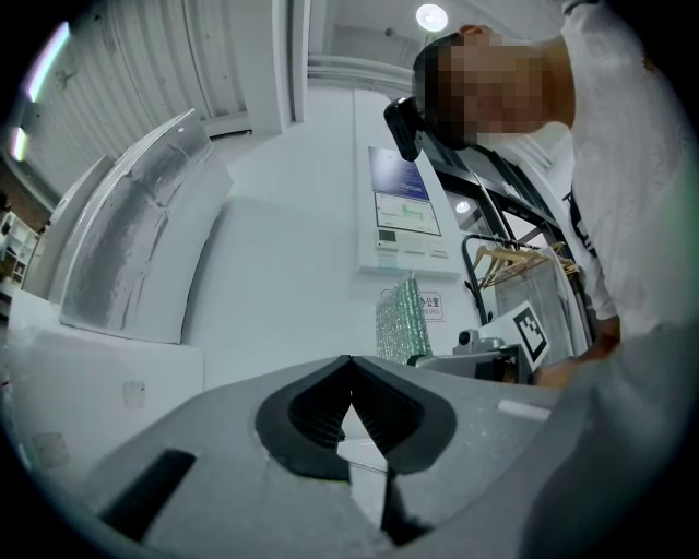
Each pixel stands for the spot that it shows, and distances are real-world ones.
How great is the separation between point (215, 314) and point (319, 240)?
1.470ft

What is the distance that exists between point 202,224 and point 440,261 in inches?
35.22

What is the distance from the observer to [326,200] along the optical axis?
0.689m

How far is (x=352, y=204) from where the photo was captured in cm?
69.4

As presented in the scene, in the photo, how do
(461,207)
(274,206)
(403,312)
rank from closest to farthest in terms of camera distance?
1. (403,312)
2. (274,206)
3. (461,207)

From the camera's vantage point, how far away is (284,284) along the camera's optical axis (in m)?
0.528

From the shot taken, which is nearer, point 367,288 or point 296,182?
point 367,288

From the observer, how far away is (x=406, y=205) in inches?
27.38

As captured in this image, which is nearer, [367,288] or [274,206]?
[367,288]

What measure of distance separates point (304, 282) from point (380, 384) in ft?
1.614

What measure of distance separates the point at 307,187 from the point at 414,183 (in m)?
0.552

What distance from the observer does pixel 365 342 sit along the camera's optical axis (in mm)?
492

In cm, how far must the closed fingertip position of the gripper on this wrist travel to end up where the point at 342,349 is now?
40.4

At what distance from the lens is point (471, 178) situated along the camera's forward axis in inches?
51.71

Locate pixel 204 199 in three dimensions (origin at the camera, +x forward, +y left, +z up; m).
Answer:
(0.441, 0.503, 0.272)

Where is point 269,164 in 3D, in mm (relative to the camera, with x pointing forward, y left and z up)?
(761, 435, 623)

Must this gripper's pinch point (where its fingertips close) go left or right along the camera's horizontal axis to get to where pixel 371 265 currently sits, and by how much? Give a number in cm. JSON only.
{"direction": "right", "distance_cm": 7.4}

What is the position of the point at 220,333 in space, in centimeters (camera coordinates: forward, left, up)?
(43.4, 40.7, -18.3)

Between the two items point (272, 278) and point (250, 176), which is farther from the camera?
point (250, 176)

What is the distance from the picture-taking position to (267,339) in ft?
1.495

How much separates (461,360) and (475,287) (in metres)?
0.639

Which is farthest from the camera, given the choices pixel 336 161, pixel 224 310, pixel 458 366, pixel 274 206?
pixel 336 161

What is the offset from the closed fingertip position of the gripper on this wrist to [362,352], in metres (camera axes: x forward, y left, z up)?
(0.370, -0.036, -0.180)

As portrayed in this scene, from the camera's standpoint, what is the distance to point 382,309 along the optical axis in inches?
7.55

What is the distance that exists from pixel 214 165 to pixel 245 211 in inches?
8.94

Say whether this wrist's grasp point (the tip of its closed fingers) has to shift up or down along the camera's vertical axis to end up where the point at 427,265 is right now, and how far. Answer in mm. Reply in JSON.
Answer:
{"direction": "up", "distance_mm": 93}

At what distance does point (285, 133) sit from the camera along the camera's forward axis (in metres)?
0.920
